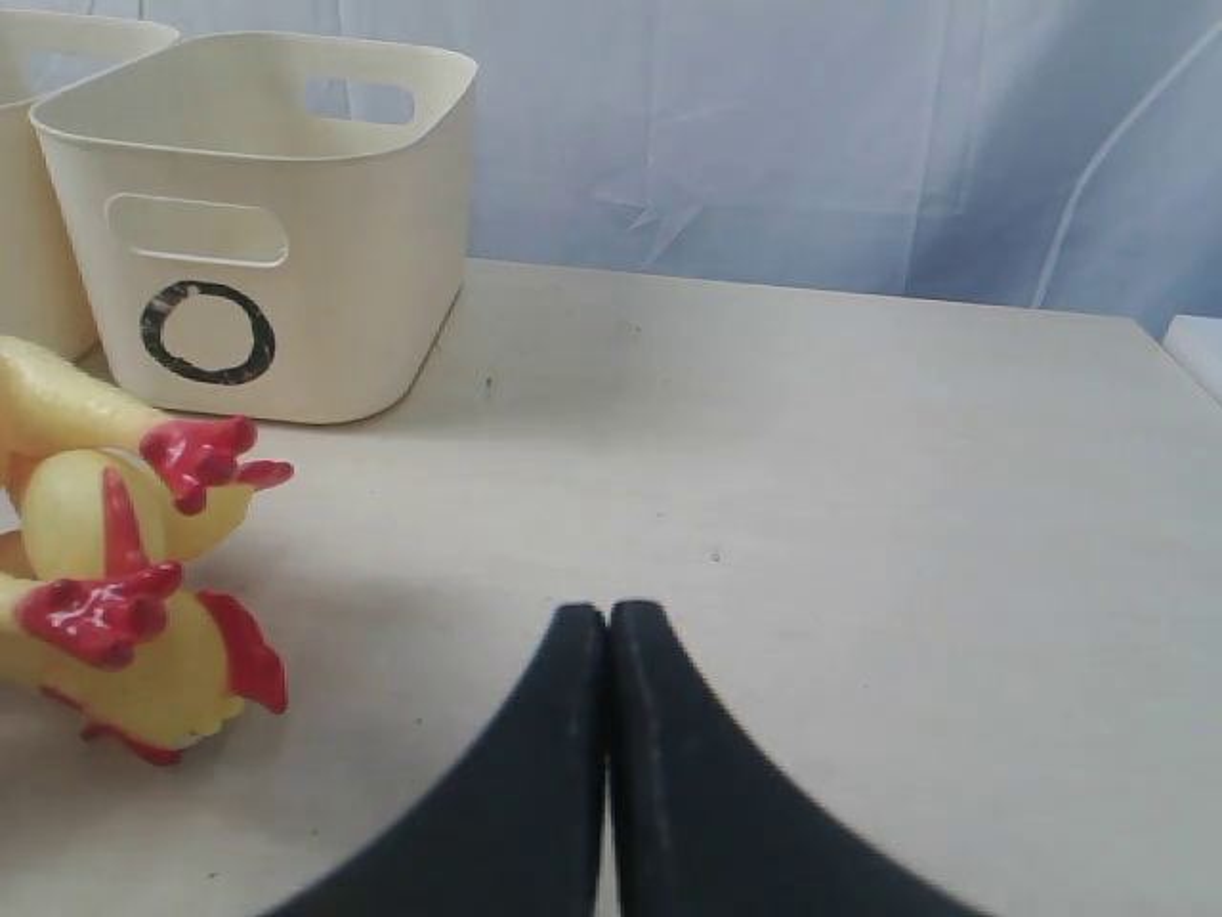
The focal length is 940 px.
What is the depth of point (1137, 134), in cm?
72.1
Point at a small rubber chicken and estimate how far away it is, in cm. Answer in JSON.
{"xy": [155, 660], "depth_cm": 29.4}
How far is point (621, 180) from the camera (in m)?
0.779
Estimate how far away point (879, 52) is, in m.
0.703
